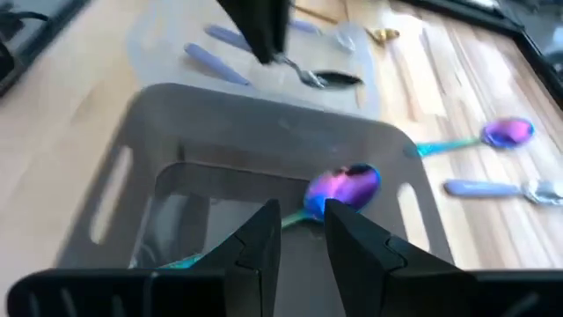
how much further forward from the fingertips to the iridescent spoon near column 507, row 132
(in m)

0.257 m

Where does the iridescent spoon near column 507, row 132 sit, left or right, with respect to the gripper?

Right

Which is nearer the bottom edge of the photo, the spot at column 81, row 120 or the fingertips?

The fingertips

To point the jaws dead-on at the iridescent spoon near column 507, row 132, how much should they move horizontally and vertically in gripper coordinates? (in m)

Right: 0.281 m and down: 0.038 m

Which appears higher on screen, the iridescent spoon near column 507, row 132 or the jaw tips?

The iridescent spoon near column 507, row 132

